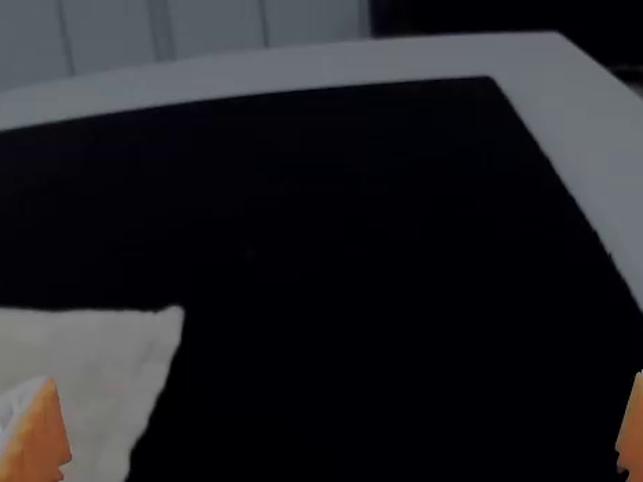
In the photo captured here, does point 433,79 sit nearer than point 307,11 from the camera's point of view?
Yes

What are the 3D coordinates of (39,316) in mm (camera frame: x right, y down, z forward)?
(-195, 50, 491)

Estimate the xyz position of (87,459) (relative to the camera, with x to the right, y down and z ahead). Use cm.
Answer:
(-12.2, 11.2, 36.5)

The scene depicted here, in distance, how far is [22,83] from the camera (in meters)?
3.582

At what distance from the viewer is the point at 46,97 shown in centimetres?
103.4

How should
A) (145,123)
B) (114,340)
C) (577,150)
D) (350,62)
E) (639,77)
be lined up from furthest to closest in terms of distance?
1. (639,77)
2. (350,62)
3. (145,123)
4. (577,150)
5. (114,340)

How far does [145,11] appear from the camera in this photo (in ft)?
11.226

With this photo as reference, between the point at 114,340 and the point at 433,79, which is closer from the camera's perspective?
the point at 114,340

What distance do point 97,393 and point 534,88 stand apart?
0.636m

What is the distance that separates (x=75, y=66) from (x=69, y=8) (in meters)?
0.314

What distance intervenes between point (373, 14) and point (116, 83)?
10.006ft

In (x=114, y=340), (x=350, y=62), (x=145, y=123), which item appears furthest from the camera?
(x=350, y=62)

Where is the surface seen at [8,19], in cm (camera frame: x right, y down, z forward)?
(-158.5, -114.0, 339.4)

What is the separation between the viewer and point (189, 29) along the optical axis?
3.479m

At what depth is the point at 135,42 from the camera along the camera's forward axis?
3500mm

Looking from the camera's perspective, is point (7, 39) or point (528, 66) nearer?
point (528, 66)

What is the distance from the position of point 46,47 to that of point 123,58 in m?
0.422

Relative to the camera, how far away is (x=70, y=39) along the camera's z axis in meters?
3.474

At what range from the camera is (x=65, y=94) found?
1.032 metres

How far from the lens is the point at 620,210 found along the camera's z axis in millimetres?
570

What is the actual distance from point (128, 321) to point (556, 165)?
1.300ft

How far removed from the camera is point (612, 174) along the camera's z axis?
630 mm

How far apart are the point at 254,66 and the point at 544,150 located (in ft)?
1.558
